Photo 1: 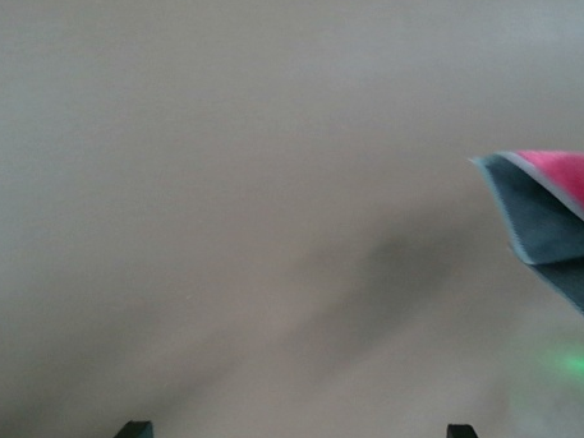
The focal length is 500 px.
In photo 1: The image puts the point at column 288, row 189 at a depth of 0.48m.
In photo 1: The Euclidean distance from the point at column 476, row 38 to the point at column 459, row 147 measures 0.16m.
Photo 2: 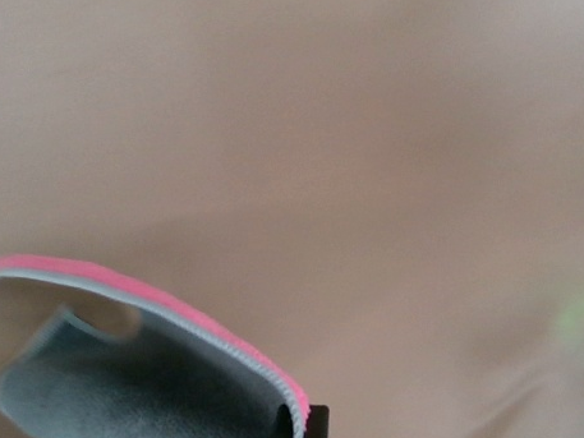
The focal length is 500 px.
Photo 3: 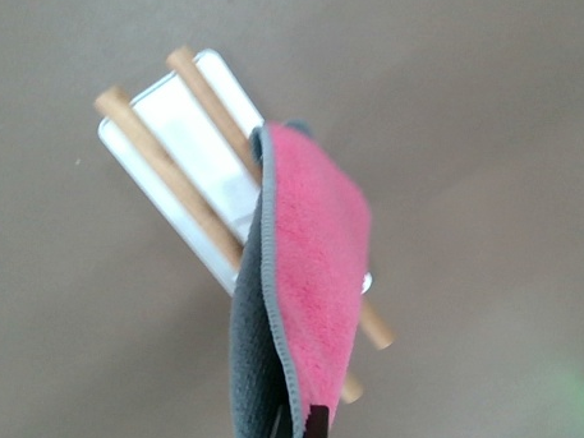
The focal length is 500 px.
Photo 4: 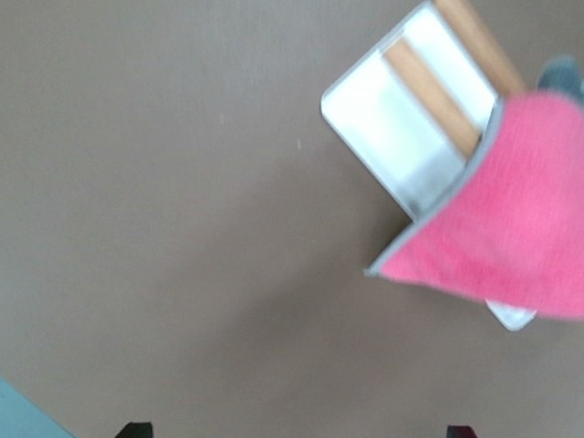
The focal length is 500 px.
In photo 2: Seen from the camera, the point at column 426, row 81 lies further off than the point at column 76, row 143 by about 0.18m.
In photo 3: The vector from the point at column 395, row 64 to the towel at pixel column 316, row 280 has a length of 0.30m.
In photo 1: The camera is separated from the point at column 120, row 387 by 0.39m.
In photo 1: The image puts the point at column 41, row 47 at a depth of 0.37m.
